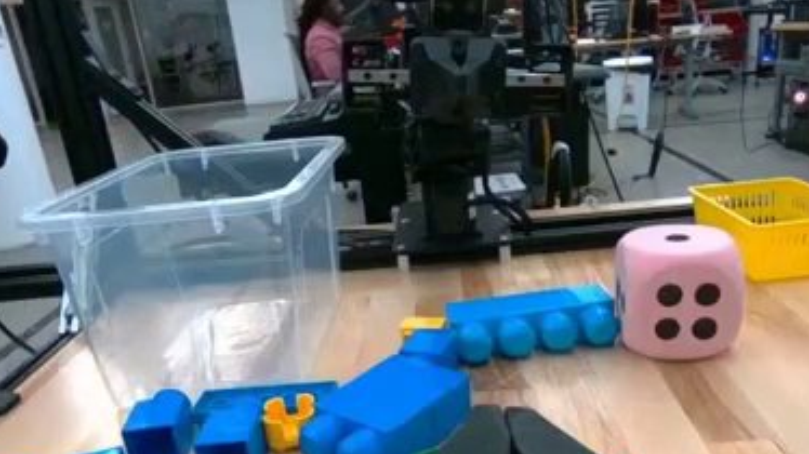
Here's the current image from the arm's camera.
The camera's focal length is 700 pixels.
**Question:** Suppose a fan blew on the pink die near x=682, y=282 from the side that faces the centre of the picture. Which way would it get pushed, left or right?
**Answer:** Right

**Question:** If I slice the image with a vertical cut through the gripper, which piece, right or left, would contain the pink die near x=682, y=282?
**Answer:** Right

